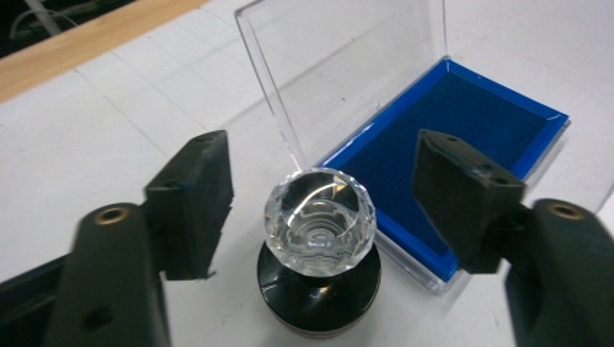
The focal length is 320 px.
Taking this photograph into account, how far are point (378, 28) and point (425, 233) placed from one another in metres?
0.19

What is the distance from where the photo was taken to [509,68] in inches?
9.21

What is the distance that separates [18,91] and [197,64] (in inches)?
5.40

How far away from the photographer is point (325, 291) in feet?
0.41

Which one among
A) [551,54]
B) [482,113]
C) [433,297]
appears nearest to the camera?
[433,297]

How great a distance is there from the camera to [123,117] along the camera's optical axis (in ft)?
0.71

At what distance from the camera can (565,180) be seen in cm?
17.8

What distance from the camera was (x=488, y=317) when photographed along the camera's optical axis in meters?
0.14

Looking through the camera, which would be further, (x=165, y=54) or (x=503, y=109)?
(x=165, y=54)

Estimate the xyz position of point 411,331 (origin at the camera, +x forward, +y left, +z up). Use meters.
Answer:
(0.137, -0.046, -0.069)

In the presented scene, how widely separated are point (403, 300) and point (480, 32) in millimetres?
234

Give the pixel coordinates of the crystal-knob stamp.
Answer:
(317,239)

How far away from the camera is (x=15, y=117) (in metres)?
0.22

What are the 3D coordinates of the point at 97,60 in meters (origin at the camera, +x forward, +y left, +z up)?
(0.254, 0.171, 0.093)

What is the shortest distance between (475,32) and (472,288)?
8.52 inches

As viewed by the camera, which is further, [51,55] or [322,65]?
[51,55]

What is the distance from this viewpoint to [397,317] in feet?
0.46

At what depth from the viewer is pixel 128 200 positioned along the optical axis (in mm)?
178
